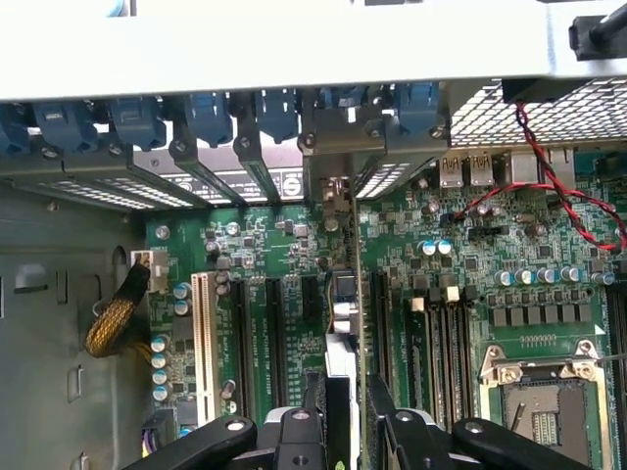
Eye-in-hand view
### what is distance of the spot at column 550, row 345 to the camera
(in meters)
0.230 meters

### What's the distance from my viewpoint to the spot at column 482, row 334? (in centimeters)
22.9 centimeters

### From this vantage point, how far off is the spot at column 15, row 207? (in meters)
0.136 meters

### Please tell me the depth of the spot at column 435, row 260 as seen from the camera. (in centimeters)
23.1 centimeters

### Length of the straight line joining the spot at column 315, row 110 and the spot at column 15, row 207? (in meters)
0.112 meters

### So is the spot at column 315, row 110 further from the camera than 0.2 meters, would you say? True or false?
false

